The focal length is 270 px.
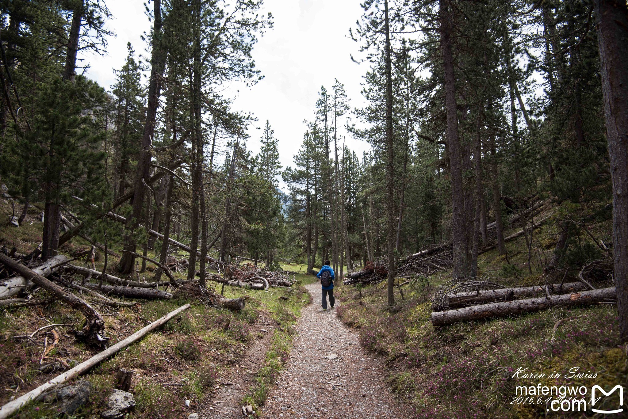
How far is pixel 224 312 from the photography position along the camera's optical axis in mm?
9406

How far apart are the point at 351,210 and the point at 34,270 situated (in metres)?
32.5

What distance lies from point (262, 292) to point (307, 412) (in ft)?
41.5

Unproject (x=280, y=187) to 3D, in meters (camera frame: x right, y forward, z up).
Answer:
(-4.68, 38.09, 3.03)

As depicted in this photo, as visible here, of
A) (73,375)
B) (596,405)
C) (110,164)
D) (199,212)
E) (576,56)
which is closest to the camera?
(596,405)

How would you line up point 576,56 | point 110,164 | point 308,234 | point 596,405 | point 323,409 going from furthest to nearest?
point 308,234 > point 110,164 > point 576,56 > point 323,409 > point 596,405

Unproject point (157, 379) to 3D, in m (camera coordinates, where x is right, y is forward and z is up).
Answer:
(-2.81, 4.90, -3.05)

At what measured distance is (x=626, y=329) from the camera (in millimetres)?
3453

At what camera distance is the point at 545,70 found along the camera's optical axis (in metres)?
8.23

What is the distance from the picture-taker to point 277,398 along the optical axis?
562 cm

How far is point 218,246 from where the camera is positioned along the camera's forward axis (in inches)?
1110

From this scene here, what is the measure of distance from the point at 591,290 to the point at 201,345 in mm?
8519

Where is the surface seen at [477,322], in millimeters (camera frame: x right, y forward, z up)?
(3777, 6312, -2605)

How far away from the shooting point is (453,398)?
4.45 metres

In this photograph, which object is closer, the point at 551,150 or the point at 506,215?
the point at 551,150

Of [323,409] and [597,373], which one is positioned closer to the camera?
[597,373]

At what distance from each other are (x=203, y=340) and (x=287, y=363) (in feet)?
7.63

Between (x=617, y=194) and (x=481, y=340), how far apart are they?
3414 mm

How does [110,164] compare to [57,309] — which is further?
[110,164]

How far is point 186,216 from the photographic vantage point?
16.1 meters

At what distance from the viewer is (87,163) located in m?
6.41

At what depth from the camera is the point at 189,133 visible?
10492 mm

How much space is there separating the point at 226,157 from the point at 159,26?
85.2 feet
